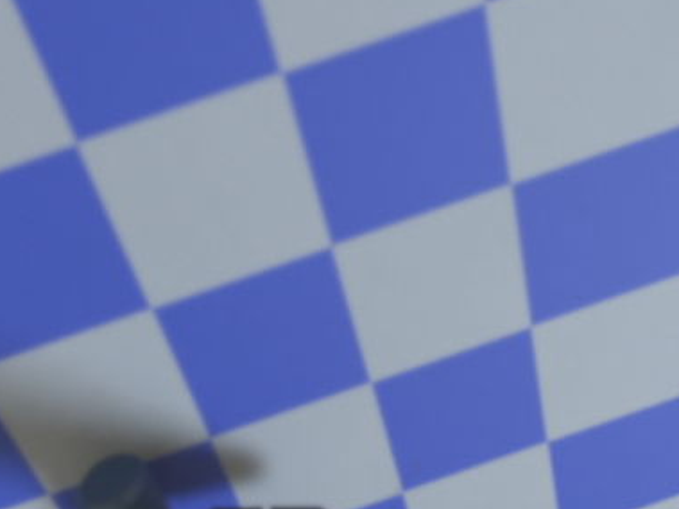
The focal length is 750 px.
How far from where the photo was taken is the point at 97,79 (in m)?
0.074

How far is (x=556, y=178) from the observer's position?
0.314 feet

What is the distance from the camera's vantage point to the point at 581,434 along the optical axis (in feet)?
0.399

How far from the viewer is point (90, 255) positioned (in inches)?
3.30

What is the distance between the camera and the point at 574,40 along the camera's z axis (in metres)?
0.086

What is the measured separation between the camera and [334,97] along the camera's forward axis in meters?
0.082

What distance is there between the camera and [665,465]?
0.131 metres

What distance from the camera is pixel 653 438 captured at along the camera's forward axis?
126mm

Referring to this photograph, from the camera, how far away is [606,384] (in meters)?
0.117
